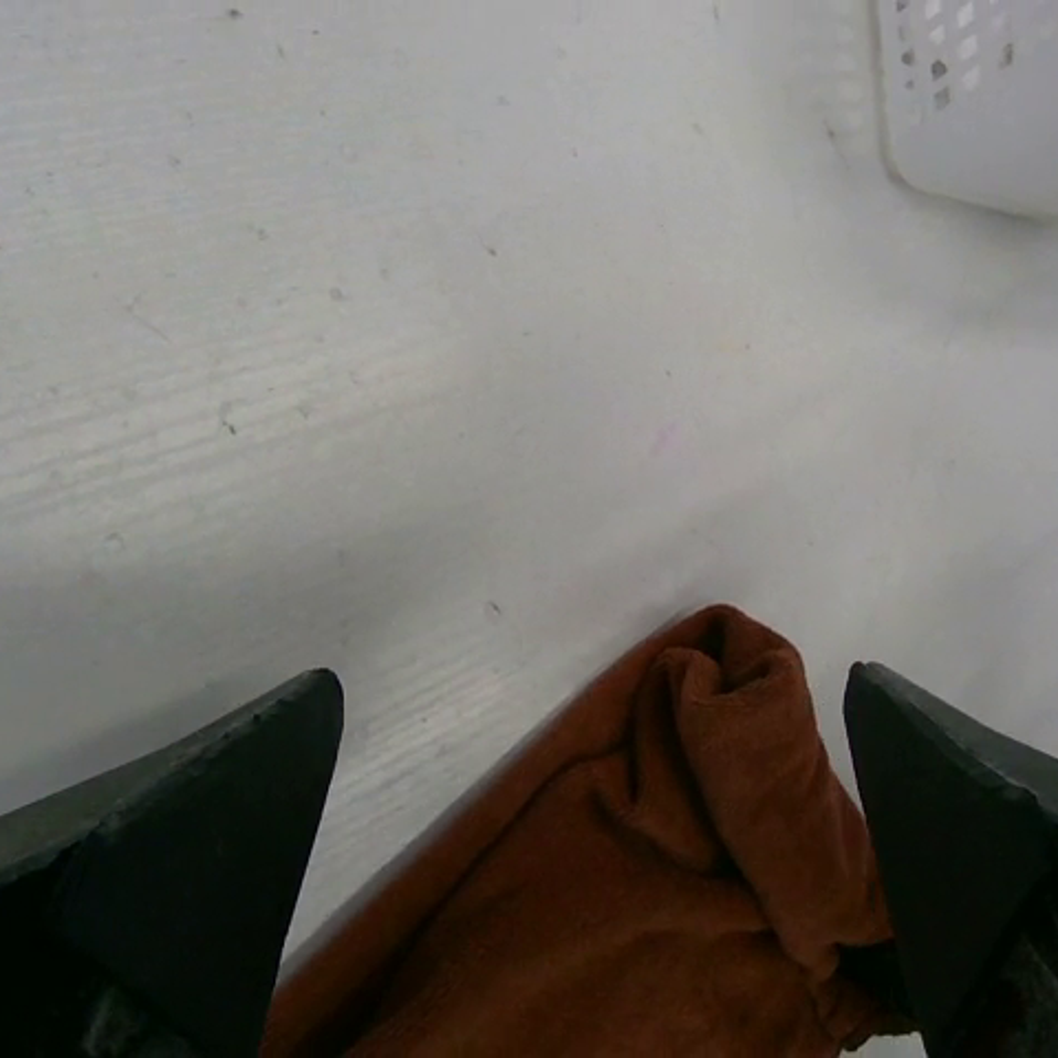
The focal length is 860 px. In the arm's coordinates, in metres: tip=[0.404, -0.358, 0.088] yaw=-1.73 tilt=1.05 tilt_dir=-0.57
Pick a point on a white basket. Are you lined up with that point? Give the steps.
White basket: pixel (1021, 100)
Where the gripper would land if lowered straight down: (427, 653)
Offset right in the picture ≈ 0.160 m
Offset up in the picture ≈ 0.168 m
Picture right, in the arm's axes = (cos(yaw), sin(yaw)) = (cos(-1.73), sin(-1.73)) = (-0.159, -0.987)
Picture up, in the arm's axes = (-sin(yaw), cos(yaw)) = (0.987, -0.159)
Move = offset right × picture right + offset up × picture up = 0.160 × (-0.159, -0.987) + 0.168 × (0.987, -0.159) = (0.140, -0.185) m
Target = tip + move = (0.404, -0.358) + (0.140, -0.185) = (0.544, -0.543) m
Distance to move = √(0.140² + (-0.185)²) = 0.232 m
Lined up (within 0.02 m)? 0.232 ≥ 0.02, so no
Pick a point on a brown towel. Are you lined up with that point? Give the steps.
Brown towel: pixel (651, 891)
Where the gripper would land if lowered straight down: (427, 653)
Offset right in the picture ≈ 0.061 m
Offset up in the picture ≈ -0.064 m
Picture right, in the arm's axes = (cos(yaw), sin(yaw)) = (cos(-1.73), sin(-1.73)) = (-0.159, -0.987)
Picture up, in the arm's axes = (-sin(yaw), cos(yaw)) = (0.987, -0.159)
Move = offset right × picture right + offset up × picture up = 0.061 × (-0.159, -0.987) + (-0.064) × (0.987, -0.159) = (-0.073, -0.050) m
Target = tip + move = (0.404, -0.358) + (-0.073, -0.050) = (0.331, -0.408) m
Distance to move = √((-0.073)² + (-0.050)²) = 0.088 m
Lined up (within 0.02 m)? 0.088 ≥ 0.02, so no
